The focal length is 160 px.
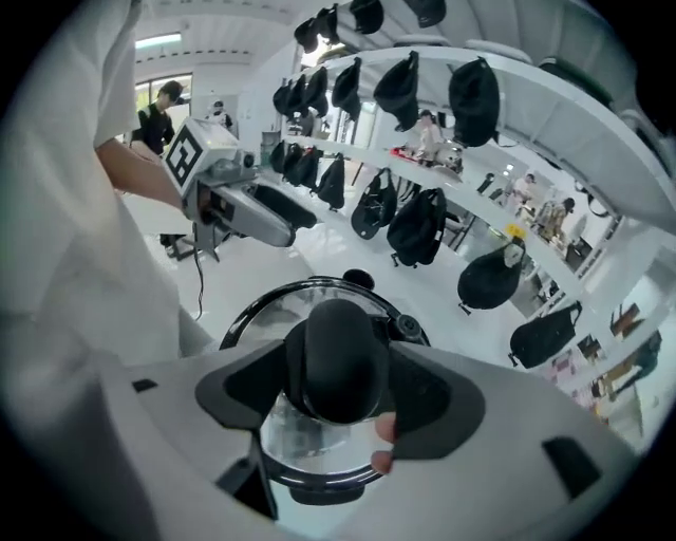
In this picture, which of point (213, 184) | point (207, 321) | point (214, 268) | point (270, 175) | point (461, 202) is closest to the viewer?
point (213, 184)

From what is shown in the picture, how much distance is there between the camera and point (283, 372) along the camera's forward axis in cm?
8.2

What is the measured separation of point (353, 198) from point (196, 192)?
3.655 feet

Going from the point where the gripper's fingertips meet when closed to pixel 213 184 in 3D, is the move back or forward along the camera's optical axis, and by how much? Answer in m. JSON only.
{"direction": "forward", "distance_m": 0.024}

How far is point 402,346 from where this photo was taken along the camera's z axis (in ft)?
0.242

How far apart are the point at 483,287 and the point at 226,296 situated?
4.831 feet

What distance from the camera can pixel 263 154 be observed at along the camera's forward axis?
3106mm

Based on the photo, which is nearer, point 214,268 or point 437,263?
point 437,263

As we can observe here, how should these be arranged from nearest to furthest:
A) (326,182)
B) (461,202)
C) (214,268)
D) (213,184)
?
(213,184)
(461,202)
(326,182)
(214,268)

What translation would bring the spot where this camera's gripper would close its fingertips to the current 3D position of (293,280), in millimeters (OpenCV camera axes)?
(-361, 67, 1213)

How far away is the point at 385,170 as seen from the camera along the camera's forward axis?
1.660 ft

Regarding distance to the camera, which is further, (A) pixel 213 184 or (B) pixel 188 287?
(B) pixel 188 287

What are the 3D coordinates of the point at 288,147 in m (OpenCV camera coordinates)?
(-0.322, -0.805, 0.907)

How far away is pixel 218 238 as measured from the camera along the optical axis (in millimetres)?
179

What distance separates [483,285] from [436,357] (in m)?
0.458

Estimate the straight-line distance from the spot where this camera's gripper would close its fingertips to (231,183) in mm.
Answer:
190

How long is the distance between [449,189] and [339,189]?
0.453 meters

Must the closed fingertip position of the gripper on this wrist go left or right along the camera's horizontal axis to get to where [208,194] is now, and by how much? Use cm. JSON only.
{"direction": "left", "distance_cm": 13.1}

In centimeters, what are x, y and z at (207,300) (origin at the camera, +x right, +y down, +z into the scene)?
(-99.5, 26.5, 101.9)

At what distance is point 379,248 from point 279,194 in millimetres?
601

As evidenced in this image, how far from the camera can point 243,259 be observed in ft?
4.540

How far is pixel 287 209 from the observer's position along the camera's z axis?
8.58 inches

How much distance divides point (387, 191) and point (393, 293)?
1.229 ft

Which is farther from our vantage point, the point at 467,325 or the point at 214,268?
the point at 214,268

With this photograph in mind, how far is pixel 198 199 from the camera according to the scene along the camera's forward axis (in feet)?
0.440

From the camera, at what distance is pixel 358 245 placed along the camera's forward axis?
28.38 inches

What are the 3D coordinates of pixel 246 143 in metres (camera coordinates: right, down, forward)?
(-2.101, -2.883, 2.879)
